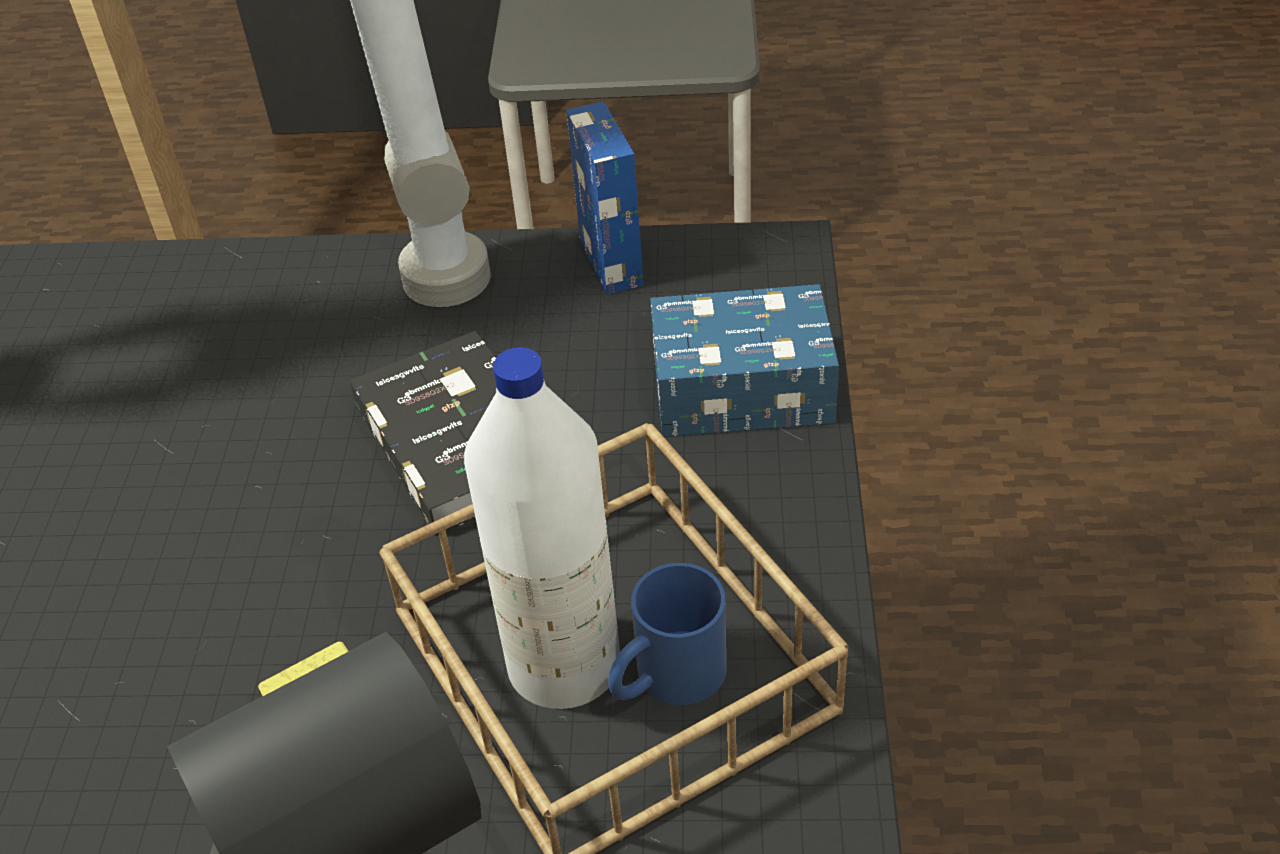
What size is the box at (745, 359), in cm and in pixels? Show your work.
True size ≈ 15.5 cm
Edges: (656, 367), (835, 352)
Apparent size = √((835 - 656)² + (367 - 352)²) = 180 px
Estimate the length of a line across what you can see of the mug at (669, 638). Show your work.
True size ≈ 10.3 cm
Edges: (664, 701), (677, 563)
Apparent size = √((677 - 664)² + (701 - 563)²) = 139 px
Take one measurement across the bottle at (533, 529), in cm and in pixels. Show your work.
True size ≈ 8.5 cm
Edges: (480, 540), (604, 515)
Apparent size = √((604 - 480)² + (540 - 515)²) = 126 px
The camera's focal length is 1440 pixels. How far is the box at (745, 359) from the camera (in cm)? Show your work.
Distance = focal length × true size / apparent size = 1440 × 15.5 / 180 = 124.0 cm
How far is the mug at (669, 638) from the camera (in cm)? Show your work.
Distance = focal length × true size / apparent size = 1440 × 10.3 / 139 = 106.7 cm
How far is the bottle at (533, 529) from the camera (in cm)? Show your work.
Distance = focal length × true size / apparent size = 1440 × 8.5 / 126 = 97.1 cm
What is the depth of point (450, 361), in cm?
131.0
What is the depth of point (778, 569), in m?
1.058
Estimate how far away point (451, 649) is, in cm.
102.4
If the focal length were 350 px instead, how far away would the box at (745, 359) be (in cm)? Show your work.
Distance = focal length × true size / apparent size = 350 × 15.5 / 180 = 30.1 cm
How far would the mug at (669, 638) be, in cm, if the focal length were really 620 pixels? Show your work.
Distance = focal length × true size / apparent size = 620 × 10.3 / 139 = 45.9 cm
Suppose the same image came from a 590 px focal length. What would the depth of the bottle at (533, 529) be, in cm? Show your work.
Distance = focal length × true size / apparent size = 590 × 8.5 / 126 = 39.8 cm
